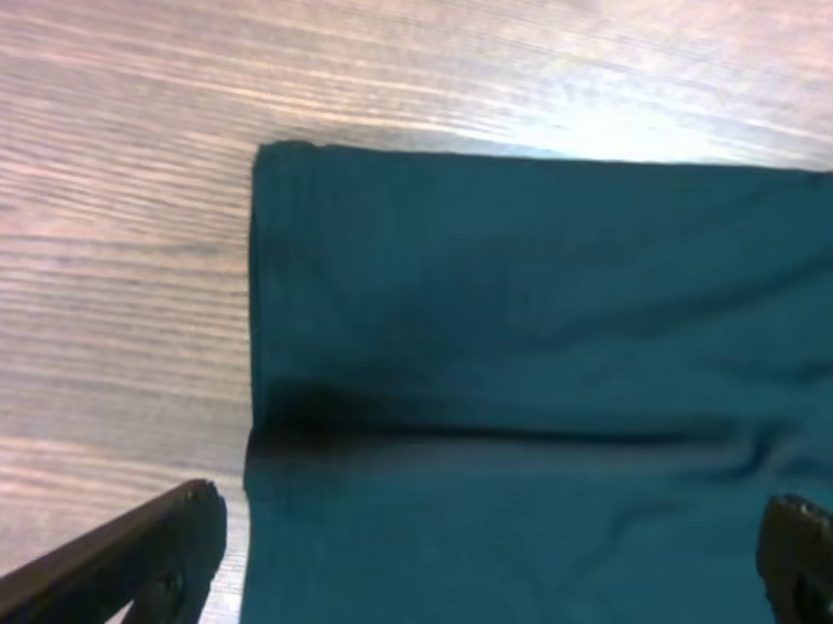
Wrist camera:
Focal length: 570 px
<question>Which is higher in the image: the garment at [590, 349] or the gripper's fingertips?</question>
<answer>the garment at [590, 349]</answer>
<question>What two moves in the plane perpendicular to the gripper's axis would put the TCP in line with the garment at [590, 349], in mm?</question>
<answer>57 mm right, 92 mm down</answer>
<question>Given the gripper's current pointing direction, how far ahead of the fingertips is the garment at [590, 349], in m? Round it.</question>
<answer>0.22 m</answer>
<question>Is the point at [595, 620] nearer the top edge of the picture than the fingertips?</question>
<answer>no</answer>
